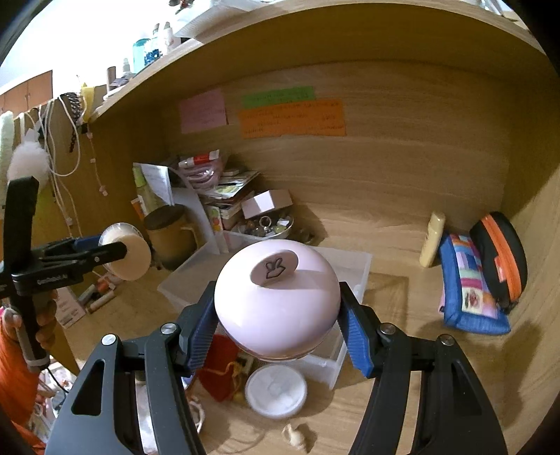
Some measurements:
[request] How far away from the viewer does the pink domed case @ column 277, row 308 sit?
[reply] around 82 millimetres
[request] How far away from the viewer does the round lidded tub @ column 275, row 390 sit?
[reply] around 179 millimetres
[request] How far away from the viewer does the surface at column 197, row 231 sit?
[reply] around 385 millimetres
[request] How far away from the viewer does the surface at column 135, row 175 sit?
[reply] around 372 millimetres
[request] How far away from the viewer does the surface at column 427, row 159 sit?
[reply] around 275 millimetres
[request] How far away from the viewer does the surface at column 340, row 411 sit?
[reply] around 166 millimetres
